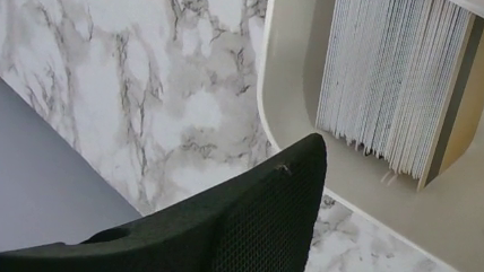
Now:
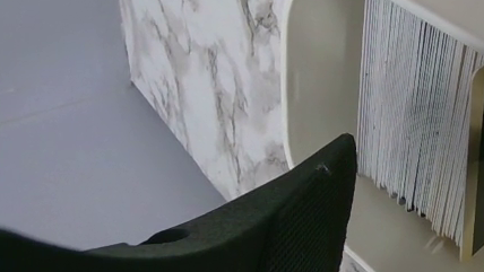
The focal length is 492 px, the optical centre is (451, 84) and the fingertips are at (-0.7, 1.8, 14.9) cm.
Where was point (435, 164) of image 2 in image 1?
[396, 110]
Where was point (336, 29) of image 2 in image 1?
[310, 0]
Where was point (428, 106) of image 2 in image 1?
[391, 57]
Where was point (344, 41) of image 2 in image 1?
[313, 11]
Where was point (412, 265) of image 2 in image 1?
[368, 196]
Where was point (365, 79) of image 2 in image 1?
[334, 41]
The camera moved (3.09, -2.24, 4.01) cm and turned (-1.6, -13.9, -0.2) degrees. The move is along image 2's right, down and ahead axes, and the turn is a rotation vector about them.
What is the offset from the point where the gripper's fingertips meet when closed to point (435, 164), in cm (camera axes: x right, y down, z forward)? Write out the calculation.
Same point in image 1: (396, 110)
Lens distortion: small
With the camera's turn undone = (396, 110) rotated by (1.6, 13.9, 0.2) degrees = (516, 96)
Shift in x = 516 - 435 = 81 px
Pixels from centre = 516 - 451 = 65 px
Depth = (focal length * move right - pixels from centre * move ahead) / shift = (492 * 3.09 - 65 * 4.01) / 81 = (1520.28 - 260.65) / 81 = 1259.63 / 81 = 15.6 cm
Right of the camera = (x - centre x) * depth / focal length = (435 - 451) * 15.6 / 492 = -0.5 cm
Down from the camera = (y - centre y) * depth / focal length = (164 - 84) * 15.6 / 492 = 2.5 cm
From the fingertips = (right, down, depth) - fingertips = (-0.5, 2.5, 15.6) - (-0.7, 1.8, 14.9) = (0.2, 0.7, 0.7) cm
Would closing now pinch that exact spot? yes
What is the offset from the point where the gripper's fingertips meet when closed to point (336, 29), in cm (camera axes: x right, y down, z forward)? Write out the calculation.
Same point in image 1: (310, 0)
Lens distortion: small
With the camera's turn undone = (310, 0) rotated by (1.6, 13.9, 0.2) degrees = (433, -11)
Shift in x = 433 - 336 = 97 px
Pixels from centre = 433 - 451 = -18 px
Depth = (focal length * move right - pixels from centre * move ahead) / shift = (492 * 3.09 - (-18) * 4.01) / 97 = (1520.28 - (-72.18)) / 97 = 1592.46 / 97 = 16.4 cm
Right of the camera = (x - centre x) * depth / focal length = (336 - 451) * 16.4 / 492 = -3.8 cm
Down from the camera = (y - centre y) * depth / focal length = (29 - 84) * 16.4 / 492 = -1.8 cm
From the fingertips = (right, down, depth) - fingertips = (-3.8, -1.8, 16.4) - (-0.7, 1.8, 14.9) = (-3.1, -3.6, 1.5) cm
Would closing now pinch that exact spot? no
